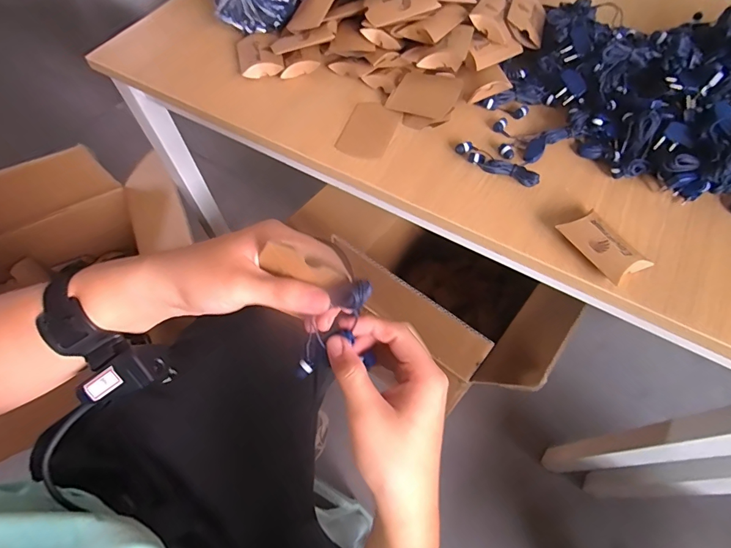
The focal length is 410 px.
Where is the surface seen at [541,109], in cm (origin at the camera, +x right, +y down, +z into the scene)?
(21.0, -19.5, 48.9)

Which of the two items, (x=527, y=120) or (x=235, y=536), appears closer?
(x=235, y=536)

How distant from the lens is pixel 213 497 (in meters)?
0.43

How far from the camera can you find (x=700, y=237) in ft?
1.30

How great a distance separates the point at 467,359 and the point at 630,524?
1.774 feet

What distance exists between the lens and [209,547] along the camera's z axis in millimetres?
379

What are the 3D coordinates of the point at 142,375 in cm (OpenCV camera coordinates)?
(-16.2, 7.4, 29.8)

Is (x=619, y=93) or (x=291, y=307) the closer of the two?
(x=291, y=307)

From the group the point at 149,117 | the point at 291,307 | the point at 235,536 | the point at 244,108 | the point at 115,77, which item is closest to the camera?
the point at 291,307

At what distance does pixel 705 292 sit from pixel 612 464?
433 mm

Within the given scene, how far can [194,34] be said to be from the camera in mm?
572

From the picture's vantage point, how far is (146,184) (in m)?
0.88

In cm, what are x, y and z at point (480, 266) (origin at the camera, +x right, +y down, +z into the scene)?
(27.1, -1.7, 96.8)

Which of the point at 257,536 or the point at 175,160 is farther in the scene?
the point at 175,160

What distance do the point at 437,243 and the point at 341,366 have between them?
774 millimetres

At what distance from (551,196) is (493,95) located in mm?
149

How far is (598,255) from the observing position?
37.4 centimetres

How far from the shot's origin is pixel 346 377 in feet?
0.88

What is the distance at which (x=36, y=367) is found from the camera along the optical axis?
30.3 cm

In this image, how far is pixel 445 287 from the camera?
1015mm

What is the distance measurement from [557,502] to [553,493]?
0.055ft

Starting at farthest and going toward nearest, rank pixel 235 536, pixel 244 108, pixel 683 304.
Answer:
pixel 244 108, pixel 235 536, pixel 683 304

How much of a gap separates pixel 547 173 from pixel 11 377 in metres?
0.51
